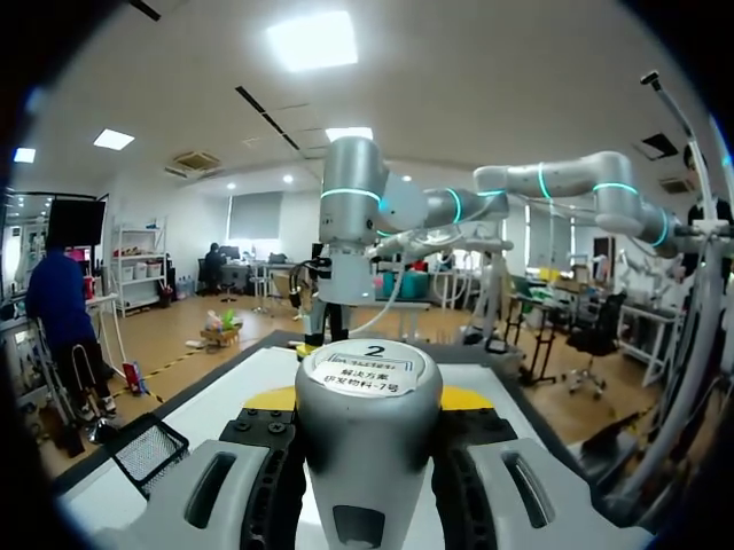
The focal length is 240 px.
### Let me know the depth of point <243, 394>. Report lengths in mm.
368 millimeters

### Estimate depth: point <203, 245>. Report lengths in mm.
4566 millimeters

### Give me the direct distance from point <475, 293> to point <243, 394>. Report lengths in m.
4.276 meters

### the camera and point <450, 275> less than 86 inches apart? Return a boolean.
False

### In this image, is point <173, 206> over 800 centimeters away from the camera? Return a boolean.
False

